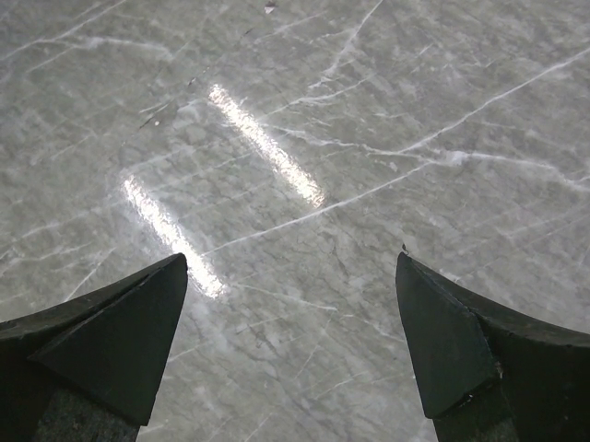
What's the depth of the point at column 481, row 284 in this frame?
Roughly 297 mm.
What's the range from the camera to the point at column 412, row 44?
Depth: 336 mm.
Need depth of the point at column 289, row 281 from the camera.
Estimated at 316 mm.
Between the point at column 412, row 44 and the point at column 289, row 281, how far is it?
About 246 mm, straight-line.
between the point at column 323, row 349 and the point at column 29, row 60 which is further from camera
the point at column 29, row 60
